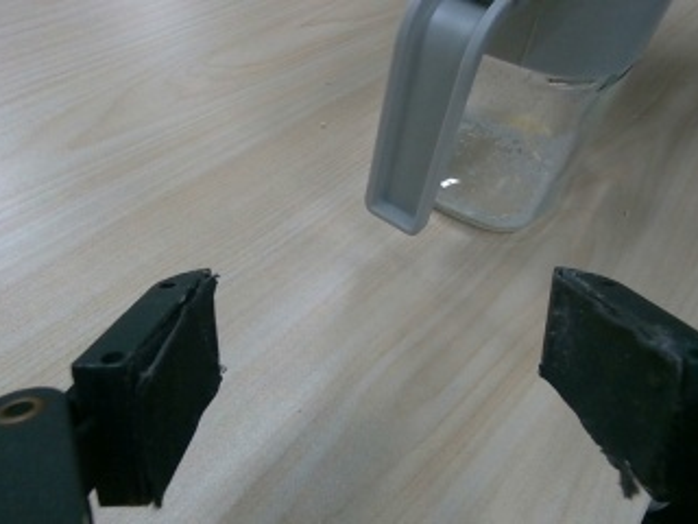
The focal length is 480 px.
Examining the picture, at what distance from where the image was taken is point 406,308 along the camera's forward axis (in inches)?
6.48

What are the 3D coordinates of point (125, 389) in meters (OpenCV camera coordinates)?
(-0.031, 0.018, 0.065)

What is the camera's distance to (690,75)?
285 mm

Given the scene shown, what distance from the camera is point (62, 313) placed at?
0.15m

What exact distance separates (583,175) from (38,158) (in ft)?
0.79

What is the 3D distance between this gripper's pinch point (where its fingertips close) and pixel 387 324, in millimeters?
48

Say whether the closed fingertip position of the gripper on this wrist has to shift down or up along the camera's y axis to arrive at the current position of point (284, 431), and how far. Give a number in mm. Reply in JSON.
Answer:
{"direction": "down", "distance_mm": 41}

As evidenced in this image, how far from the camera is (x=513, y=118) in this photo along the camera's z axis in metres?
0.15

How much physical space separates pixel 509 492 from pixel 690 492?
6.8 centimetres

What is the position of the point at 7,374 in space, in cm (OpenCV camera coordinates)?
(-10.2, 3.3, 13.9)

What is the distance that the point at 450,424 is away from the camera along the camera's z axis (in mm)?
140

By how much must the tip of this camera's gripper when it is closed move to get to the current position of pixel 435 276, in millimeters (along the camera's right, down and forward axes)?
(23, -2, 60)

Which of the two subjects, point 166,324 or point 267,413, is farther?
point 267,413

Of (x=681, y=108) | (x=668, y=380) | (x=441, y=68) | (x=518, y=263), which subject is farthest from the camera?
(x=681, y=108)

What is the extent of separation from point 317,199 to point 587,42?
0.353 ft

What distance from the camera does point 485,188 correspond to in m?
0.18

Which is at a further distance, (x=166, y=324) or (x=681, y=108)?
(x=681, y=108)

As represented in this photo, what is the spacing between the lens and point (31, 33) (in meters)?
0.26

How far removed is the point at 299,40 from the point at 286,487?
0.24m

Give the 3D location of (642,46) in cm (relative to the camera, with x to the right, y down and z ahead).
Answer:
(8.8, -6.5, 14.2)

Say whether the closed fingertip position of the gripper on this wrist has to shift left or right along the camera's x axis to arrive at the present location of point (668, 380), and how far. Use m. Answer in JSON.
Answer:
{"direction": "right", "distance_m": 0.037}

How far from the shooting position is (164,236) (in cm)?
17.6

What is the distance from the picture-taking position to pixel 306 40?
277 mm

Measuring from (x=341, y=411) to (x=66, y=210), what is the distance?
0.429ft

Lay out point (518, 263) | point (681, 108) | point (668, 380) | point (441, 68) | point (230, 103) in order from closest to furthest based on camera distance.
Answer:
point (668, 380) < point (441, 68) < point (518, 263) < point (230, 103) < point (681, 108)

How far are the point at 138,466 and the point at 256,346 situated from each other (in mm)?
84

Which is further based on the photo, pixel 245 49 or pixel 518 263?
pixel 245 49
